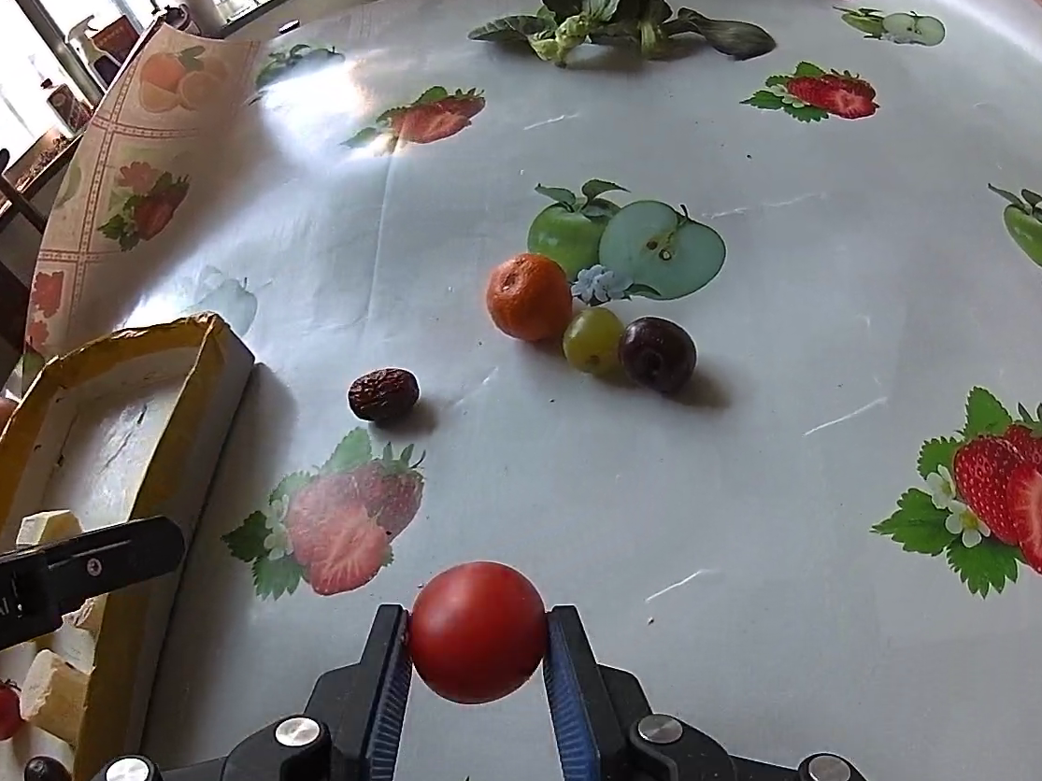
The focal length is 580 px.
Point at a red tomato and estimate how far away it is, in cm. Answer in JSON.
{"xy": [478, 631], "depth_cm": 10.8}
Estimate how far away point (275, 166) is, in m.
0.352
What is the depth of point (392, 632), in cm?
10.8
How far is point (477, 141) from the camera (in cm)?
29.6
